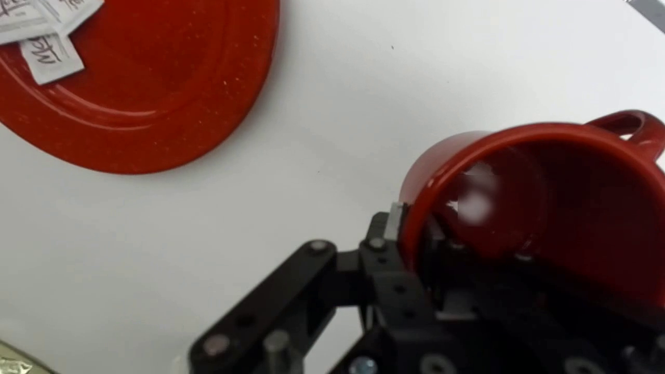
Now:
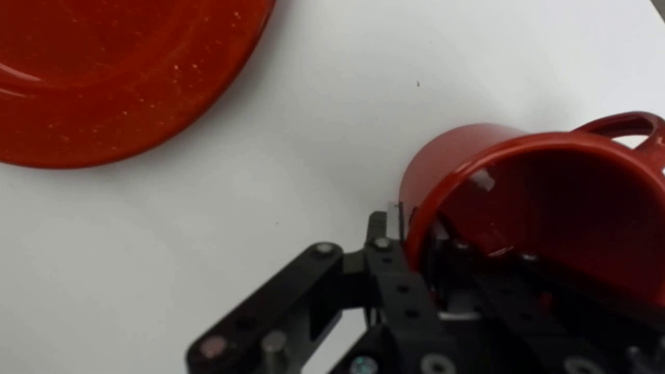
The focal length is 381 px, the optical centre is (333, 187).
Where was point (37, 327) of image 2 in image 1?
[177, 283]
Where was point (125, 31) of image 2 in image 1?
[184, 66]
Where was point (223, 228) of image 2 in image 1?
[282, 185]
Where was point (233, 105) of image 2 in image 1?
[267, 98]
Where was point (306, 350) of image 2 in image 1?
on the gripper
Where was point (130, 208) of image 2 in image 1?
[217, 187]
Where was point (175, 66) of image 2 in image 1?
[224, 82]
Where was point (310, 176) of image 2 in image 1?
[333, 134]
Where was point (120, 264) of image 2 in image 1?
[220, 227]
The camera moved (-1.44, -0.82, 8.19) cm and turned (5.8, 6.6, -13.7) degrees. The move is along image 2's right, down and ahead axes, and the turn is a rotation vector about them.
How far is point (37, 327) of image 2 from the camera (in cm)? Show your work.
In image 1: (177, 283)
Lens distortion: small
With the camera's turn undone = (177, 283) rotated by (-5.8, -6.6, 13.7) degrees = (93, 283)
Shift in x = 93 − 37 = 56 px
Pixels from centre = 93 − 333 = -240 px
Depth = (focal length × move right − pixels from centre × move ahead) / shift = (381 × (-1.44) − (-240) × 8.19) / 56 = (-548.64 − (-1965.6)) / 56 = 1416.96 / 56 = 25.3 cm
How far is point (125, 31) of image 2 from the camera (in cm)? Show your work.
In image 1: (184, 66)
Lens distortion: small
With the camera's turn undone = (184, 66) rotated by (-5.8, -6.6, 13.7) degrees = (167, 65)
Shift in x = 167 − 125 = 42 px
Pixels from centre = 167 − 333 = -166 px
Depth = (focal length × move right − pixels from centre × move ahead) / shift = (381 × (-1.44) − (-166) × 8.19) / 42 = (-548.64 − (-1359.54)) / 42 = 810.9 / 42 = 19.3 cm
